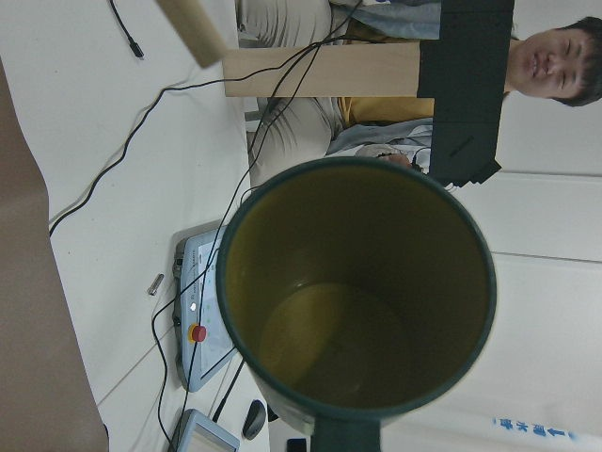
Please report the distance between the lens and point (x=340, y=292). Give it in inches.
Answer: 8 in
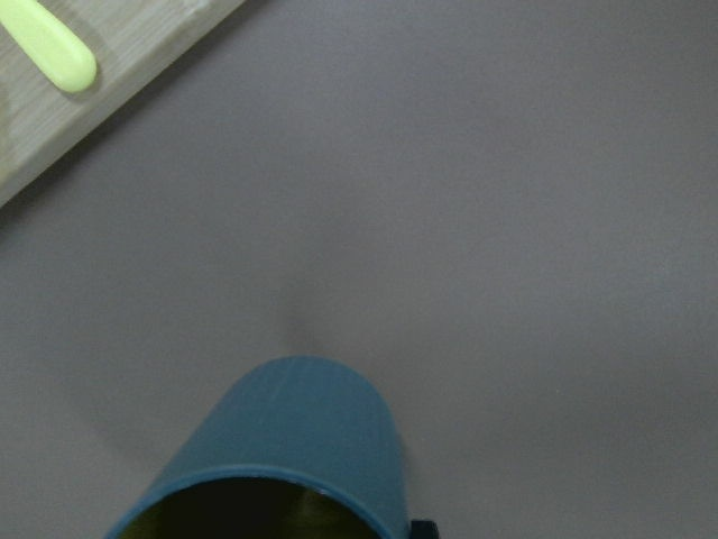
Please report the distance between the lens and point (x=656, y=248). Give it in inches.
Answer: 9 in
